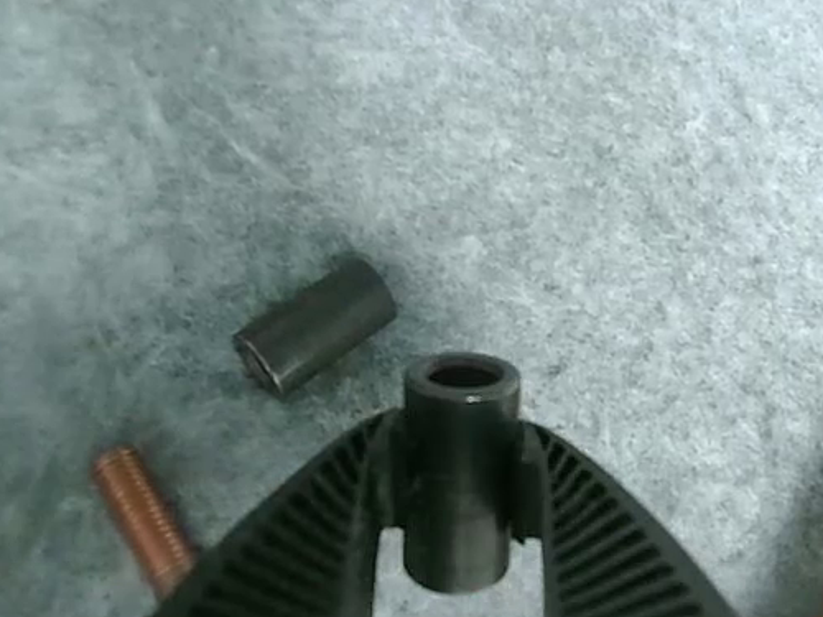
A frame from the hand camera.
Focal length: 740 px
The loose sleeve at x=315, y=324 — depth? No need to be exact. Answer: Looking through the camera, the loose sleeve at x=315, y=324 is about 16 cm away.
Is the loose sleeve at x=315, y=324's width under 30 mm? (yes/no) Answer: Yes
